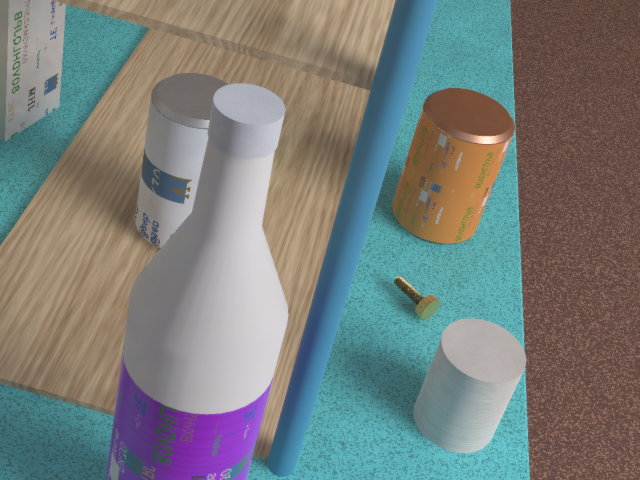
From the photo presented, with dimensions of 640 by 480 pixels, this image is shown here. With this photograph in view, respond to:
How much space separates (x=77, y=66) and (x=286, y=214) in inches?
10.23

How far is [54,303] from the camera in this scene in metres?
0.752

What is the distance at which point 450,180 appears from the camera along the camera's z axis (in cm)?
85.3

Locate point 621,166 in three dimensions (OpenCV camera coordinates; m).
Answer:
(0.648, -0.158, 2.349)

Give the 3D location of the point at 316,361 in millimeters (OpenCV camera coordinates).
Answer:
(-2, 69, 619)

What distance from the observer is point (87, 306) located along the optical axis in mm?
756

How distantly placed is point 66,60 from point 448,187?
0.377 metres

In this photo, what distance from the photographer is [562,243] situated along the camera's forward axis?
2.093 metres

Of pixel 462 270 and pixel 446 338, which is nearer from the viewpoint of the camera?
pixel 446 338

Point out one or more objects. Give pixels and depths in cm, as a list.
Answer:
- bottle [206,314]: 48.6 cm
- can [452,165]: 84.4 cm

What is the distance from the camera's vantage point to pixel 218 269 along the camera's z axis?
0.480 metres

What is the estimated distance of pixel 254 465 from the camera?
68.8 cm

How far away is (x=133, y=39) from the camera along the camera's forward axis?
1043mm

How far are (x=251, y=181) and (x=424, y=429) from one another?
0.330m

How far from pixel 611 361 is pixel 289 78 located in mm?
1044

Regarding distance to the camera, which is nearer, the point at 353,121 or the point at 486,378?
the point at 486,378

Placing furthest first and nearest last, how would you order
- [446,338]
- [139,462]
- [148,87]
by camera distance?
[148,87]
[446,338]
[139,462]

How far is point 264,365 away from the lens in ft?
1.687
